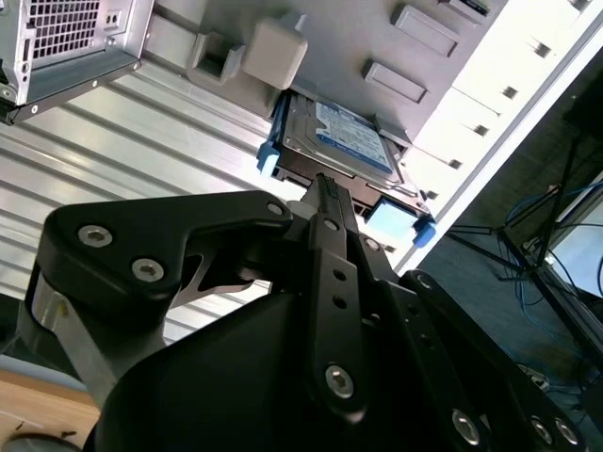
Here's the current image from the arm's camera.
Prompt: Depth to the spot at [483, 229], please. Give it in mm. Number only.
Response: 1319

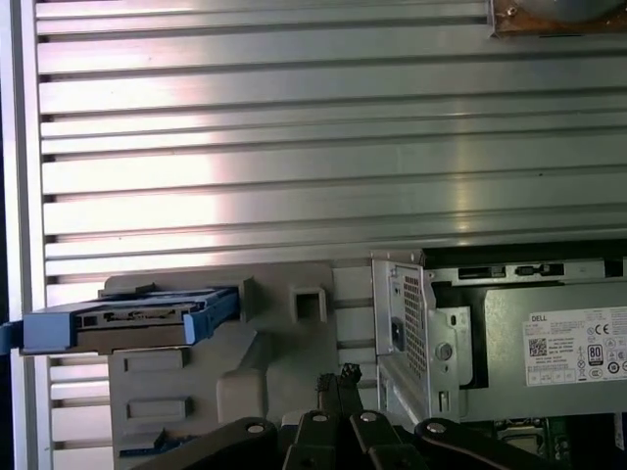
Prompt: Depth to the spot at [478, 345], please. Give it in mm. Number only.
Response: 211

